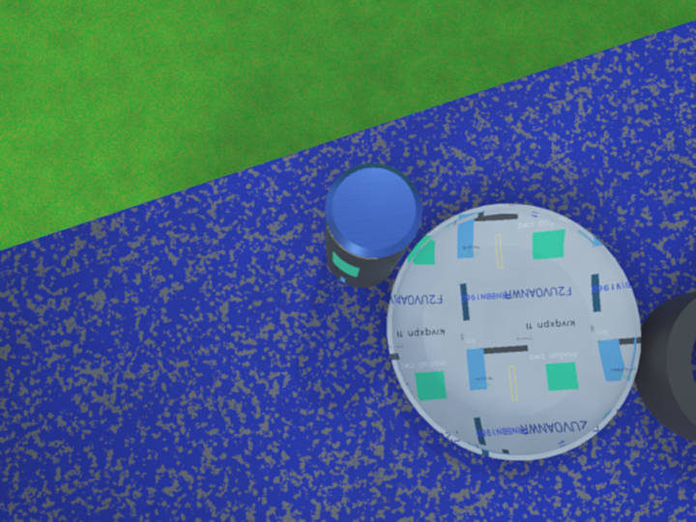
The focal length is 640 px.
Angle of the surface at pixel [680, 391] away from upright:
90°
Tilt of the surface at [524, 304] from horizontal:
0°
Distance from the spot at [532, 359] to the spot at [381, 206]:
7.6 inches
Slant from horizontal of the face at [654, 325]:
90°
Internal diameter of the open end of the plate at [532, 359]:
6.8 inches
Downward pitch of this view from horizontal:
80°
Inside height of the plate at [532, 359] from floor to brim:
0.7 inches
